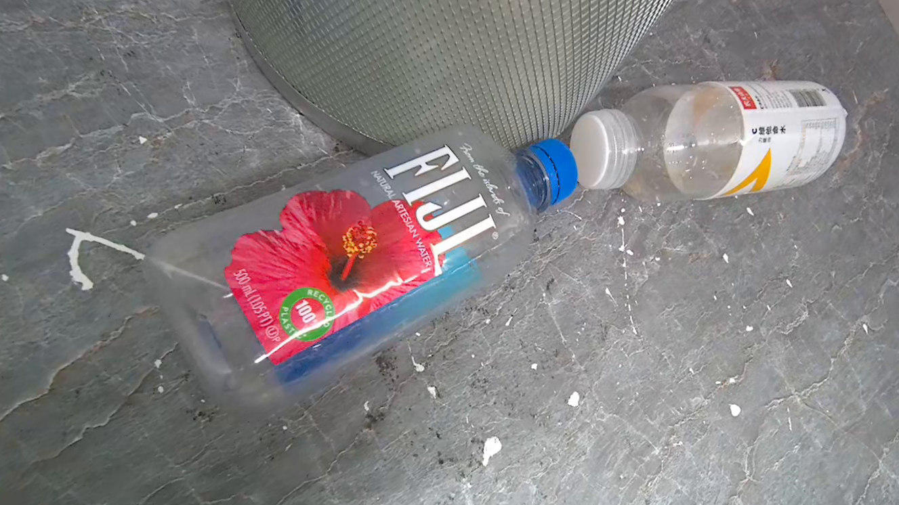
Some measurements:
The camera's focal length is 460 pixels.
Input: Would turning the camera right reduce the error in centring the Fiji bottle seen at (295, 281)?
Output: no
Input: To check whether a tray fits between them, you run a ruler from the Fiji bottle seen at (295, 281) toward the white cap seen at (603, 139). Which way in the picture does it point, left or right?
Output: right
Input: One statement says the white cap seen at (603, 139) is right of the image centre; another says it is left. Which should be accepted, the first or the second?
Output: the first
